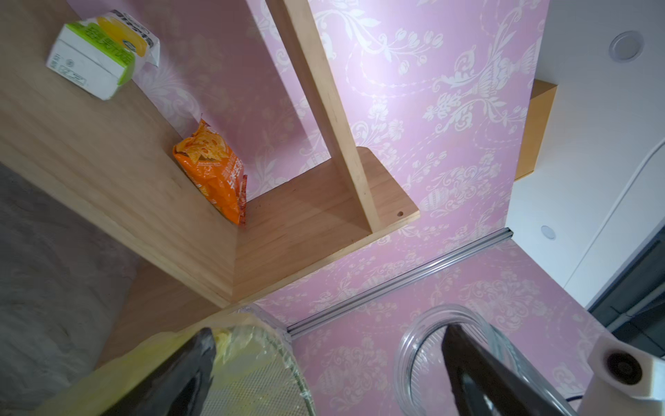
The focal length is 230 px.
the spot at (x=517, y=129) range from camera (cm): 64
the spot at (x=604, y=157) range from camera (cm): 152
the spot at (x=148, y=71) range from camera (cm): 37
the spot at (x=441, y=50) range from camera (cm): 46
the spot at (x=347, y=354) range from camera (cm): 86
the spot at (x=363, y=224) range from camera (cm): 31
